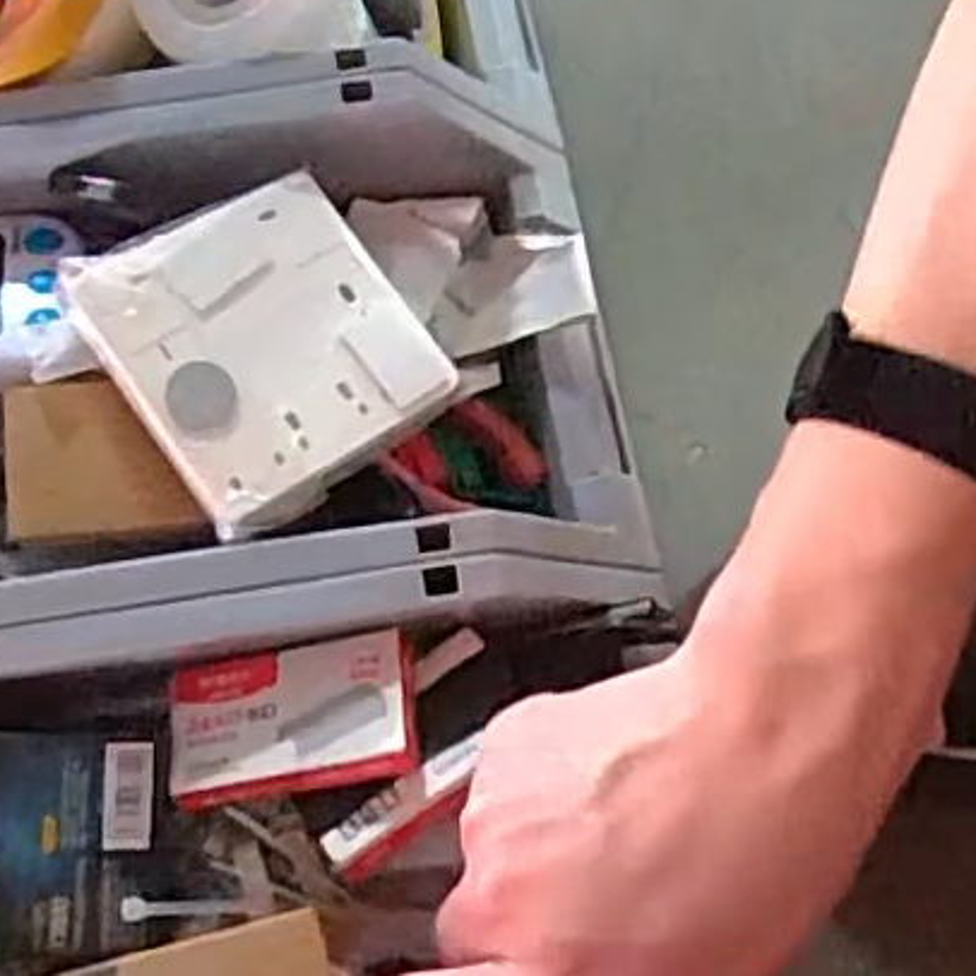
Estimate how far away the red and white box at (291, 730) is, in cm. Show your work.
Endpoints: (170, 741), (413, 698)
True size ≈ 6.9 cm
Apparent size = √((413 − 170)² + (741 − 698)²) = 247 px
Focal length ≈ 1360 px
Distance = focal length × true size ÷ apparent size = 1360 × 6.9 ÷ 247 = 38.0 cm
